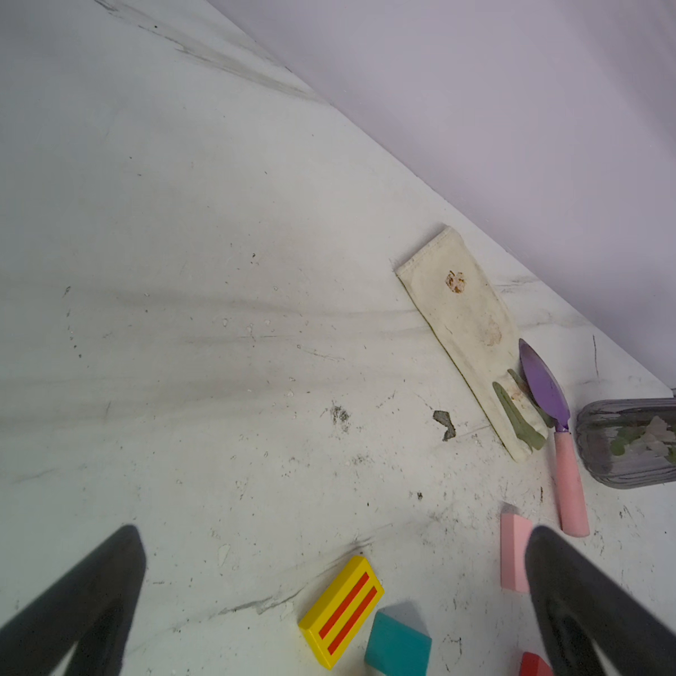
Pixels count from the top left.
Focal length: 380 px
Q: To land on the green block at pixel [399, 649], should the thick pink handle move up or down on screen?
A: Down
Q: Moving the green block at pixel [399, 649] horizontally to reach the pink block at pixel [515, 526]: right or left?
A: Right
Q: Imagine someone sliding the striped block at pixel [335, 618] over to the pink block at pixel [515, 526]. Right or left, in the image?
A: Right
Q: Is the striped block at pixel [335, 618] thinner than 1.5 centimeters in width? Return a boolean.
A: False
Q: To get to the striped block at pixel [335, 618] in this view, which way must the thick pink handle slide, left or right?
A: Left
Q: which direction in depth does the green block at pixel [399, 649] travel to get to the thick pink handle: farther from the camera or closer to it?
A: Farther
Q: In the image, does the green block at pixel [399, 649] appear up or down from the pink block at pixel [515, 526]?
A: Down
Q: is the striped block at pixel [335, 618] down or up from the thick pink handle in the photo? one word answer
A: Down
